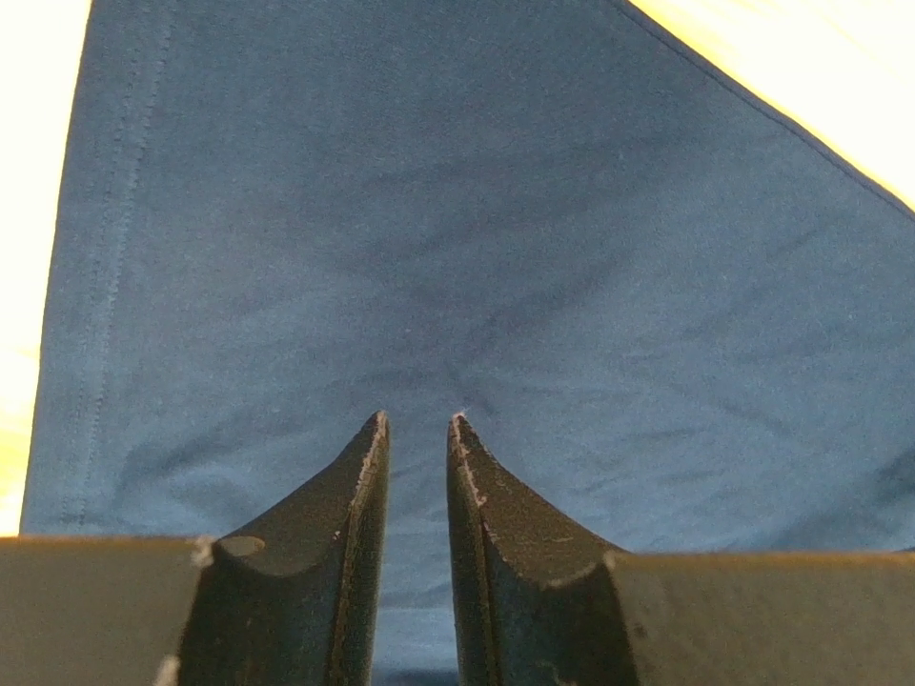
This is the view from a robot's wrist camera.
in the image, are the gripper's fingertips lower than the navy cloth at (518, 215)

yes

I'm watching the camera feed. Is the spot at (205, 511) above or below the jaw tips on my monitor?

below

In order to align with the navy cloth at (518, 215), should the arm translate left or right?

right

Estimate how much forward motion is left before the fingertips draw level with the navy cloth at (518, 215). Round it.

about 8cm

